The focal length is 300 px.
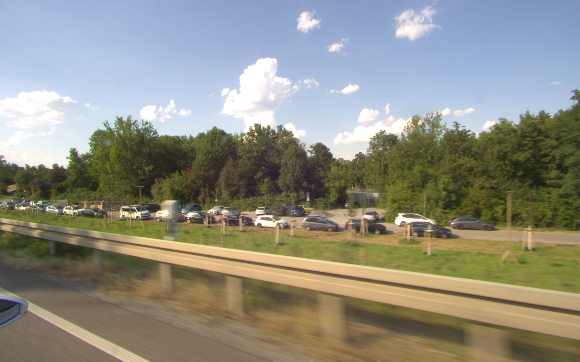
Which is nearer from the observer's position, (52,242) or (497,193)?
(52,242)

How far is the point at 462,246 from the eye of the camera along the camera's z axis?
2728cm

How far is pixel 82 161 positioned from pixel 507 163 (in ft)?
301

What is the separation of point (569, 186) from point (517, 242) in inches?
433

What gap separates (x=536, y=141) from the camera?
3704cm

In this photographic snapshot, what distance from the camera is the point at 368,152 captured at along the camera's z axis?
65.5 metres

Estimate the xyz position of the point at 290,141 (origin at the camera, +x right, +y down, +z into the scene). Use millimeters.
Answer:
(-37, -10307, 69981)

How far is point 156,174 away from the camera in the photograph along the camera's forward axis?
73.3 m

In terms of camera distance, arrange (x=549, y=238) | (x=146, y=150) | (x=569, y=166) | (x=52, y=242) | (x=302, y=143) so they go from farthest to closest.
(x=302, y=143), (x=146, y=150), (x=569, y=166), (x=549, y=238), (x=52, y=242)

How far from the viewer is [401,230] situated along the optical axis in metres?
34.8

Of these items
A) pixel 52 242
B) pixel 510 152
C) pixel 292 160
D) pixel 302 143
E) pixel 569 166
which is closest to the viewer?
pixel 52 242

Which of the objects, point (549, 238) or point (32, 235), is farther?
point (549, 238)

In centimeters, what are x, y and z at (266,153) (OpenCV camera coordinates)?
(-561, -743, 6884)

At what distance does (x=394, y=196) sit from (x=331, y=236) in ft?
46.9

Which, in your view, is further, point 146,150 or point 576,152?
point 146,150

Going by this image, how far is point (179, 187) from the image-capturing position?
61293 mm

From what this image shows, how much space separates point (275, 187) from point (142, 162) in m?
32.7

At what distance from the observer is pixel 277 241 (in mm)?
24189

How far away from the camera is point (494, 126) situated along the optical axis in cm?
3883

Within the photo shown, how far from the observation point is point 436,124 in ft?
179

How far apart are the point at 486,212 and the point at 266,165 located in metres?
44.0

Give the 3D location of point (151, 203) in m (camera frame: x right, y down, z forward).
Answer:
(-30.68, 3.59, 65.54)

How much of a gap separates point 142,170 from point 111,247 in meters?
69.8
